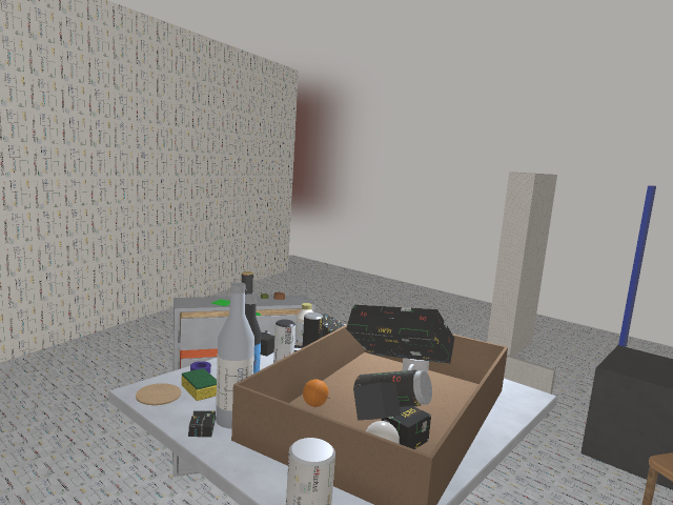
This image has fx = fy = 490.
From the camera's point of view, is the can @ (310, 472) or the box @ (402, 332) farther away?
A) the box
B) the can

A

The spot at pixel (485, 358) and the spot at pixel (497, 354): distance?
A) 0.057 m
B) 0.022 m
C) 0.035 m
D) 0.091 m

C

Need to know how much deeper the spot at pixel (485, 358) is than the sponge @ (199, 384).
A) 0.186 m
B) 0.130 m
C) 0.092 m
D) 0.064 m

A

